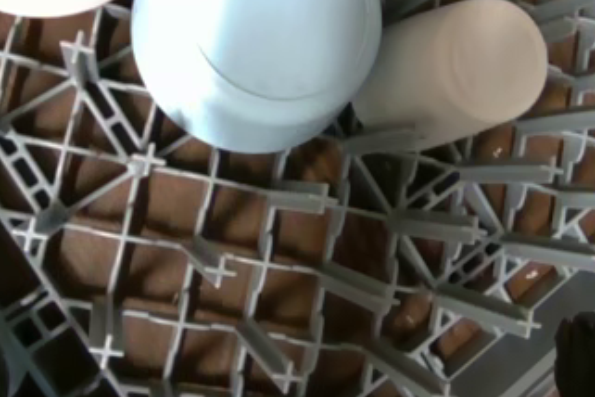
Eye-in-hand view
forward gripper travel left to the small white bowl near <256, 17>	17.8 centimeters.
